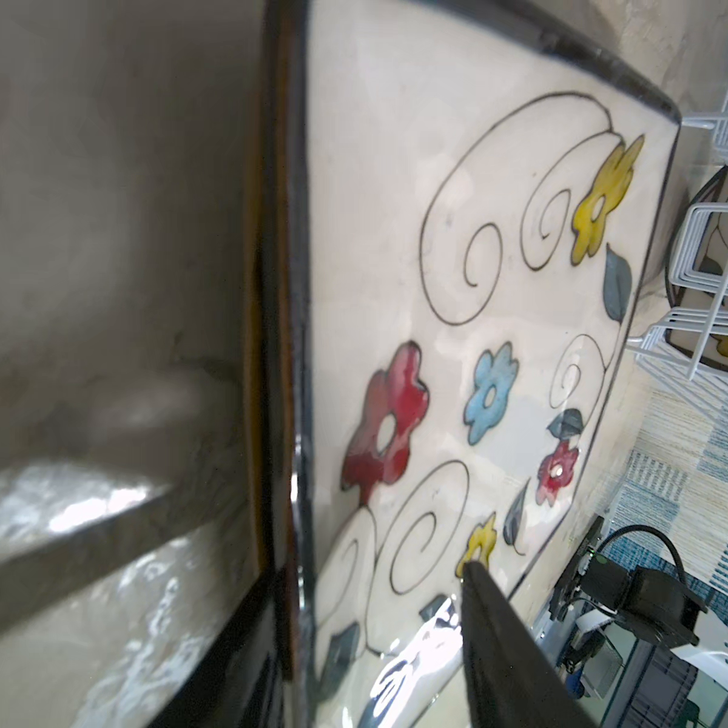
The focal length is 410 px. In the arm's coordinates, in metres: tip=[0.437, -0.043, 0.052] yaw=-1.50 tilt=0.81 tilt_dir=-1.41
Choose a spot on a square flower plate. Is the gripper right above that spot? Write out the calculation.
Square flower plate: at (465, 150)
Spot straight below the gripper: (358, 564)
Offset right in the image ≈ 0.025 m
Offset up in the image ≈ 0.086 m
Image right, in the arm's axes = (cos(yaw), sin(yaw)) = (cos(-1.50), sin(-1.50)) = (0.071, -0.997)
Image up, in the arm's axes = (-sin(yaw), cos(yaw)) = (0.997, 0.071)
Move = offset right · image right + offset up · image up = 0.025 · (0.071, -0.997) + 0.086 · (0.997, 0.071) = (0.088, -0.019) m
Target = tip + move = (0.437, -0.043) + (0.088, -0.019) = (0.525, -0.062) m
Length of the move = √(0.088² + (-0.019)²) = 0.090 m
Lined up (within 0.02 m)? 0.090 ≥ 0.02, so no
